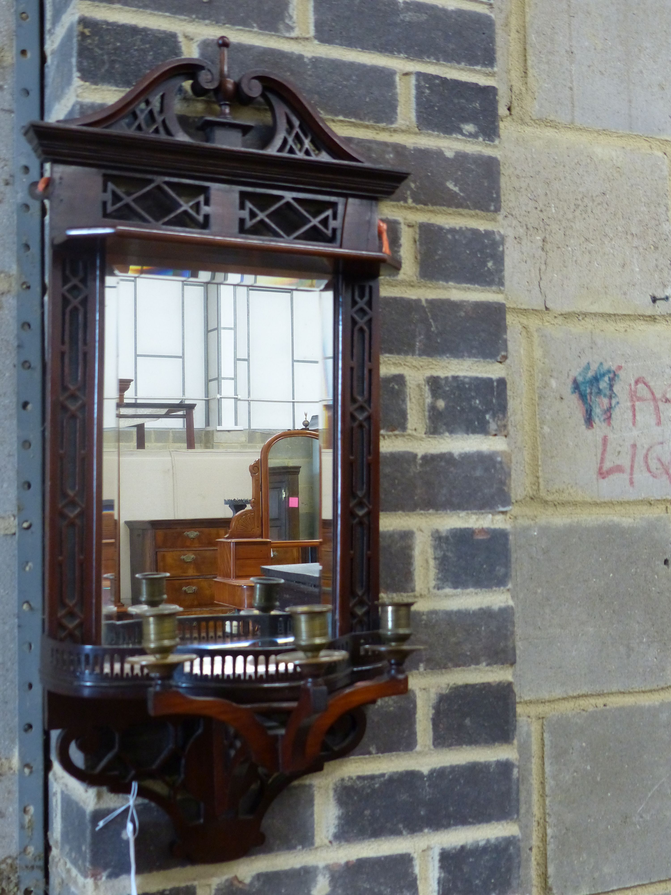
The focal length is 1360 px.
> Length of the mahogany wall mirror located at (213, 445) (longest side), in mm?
~758 millimetres
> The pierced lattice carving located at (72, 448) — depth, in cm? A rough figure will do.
~122 centimetres
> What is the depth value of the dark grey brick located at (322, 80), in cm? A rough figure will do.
~136 centimetres
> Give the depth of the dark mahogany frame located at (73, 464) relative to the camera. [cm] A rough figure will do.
~122 centimetres
